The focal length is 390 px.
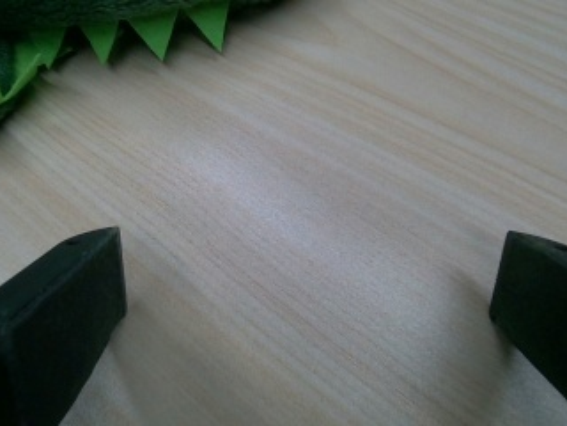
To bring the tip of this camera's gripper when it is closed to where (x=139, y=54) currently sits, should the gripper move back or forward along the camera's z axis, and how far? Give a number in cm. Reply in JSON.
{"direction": "forward", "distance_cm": 2.6}

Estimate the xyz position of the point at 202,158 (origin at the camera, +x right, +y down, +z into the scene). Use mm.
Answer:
(-25, -17, 118)

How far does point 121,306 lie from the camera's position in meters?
0.09

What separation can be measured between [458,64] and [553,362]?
10.7 centimetres

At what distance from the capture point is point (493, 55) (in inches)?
5.63

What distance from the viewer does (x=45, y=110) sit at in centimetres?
12.5

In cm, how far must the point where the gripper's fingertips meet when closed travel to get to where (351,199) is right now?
1.8

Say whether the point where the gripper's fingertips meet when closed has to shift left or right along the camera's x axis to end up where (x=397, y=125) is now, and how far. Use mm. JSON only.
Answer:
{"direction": "right", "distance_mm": 33}

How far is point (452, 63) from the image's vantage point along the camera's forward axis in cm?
14.1

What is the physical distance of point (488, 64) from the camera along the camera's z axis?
0.462 feet

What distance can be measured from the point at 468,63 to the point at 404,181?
2.34 inches

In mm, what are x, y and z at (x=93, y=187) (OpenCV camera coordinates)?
(-57, -8, 112)

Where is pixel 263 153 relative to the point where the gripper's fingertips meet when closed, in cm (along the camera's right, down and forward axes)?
(-1.1, -2.5, 0.7)

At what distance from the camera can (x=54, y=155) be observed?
11.7 cm

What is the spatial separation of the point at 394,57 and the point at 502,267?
9.0 cm

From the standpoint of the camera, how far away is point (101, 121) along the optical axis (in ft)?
0.41

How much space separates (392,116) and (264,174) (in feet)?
0.16

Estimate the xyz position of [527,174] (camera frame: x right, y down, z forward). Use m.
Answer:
(0.074, -0.012, 0.119)

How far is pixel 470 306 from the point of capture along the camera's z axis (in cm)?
10.0

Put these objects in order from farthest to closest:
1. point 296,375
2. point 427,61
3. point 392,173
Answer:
point 427,61, point 392,173, point 296,375

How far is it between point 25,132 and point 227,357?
97 mm

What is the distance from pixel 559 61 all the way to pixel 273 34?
0.10 meters

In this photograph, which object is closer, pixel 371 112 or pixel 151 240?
pixel 151 240

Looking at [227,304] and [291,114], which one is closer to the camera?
[227,304]

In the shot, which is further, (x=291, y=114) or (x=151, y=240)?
(x=291, y=114)

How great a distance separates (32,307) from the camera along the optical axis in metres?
0.05

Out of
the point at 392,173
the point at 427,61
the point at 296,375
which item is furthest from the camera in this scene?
the point at 427,61
